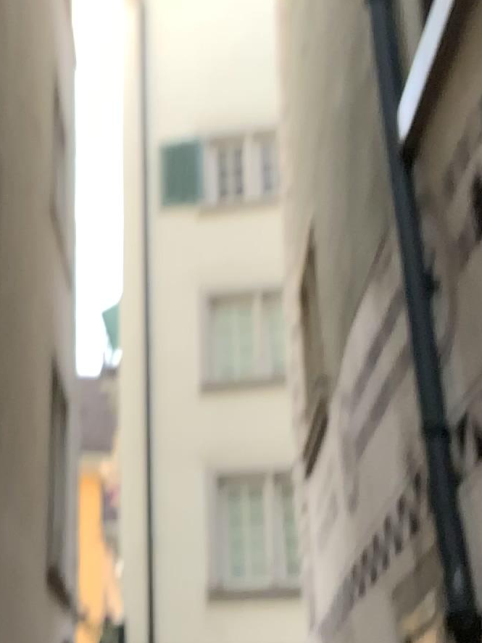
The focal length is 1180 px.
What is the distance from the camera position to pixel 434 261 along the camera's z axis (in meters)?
4.46

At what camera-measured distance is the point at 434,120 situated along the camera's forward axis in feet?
14.5

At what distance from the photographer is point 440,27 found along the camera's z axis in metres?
4.16

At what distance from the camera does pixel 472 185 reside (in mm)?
3941

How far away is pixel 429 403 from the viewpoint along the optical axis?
4529mm

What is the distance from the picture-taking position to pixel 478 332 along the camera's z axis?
4.02m
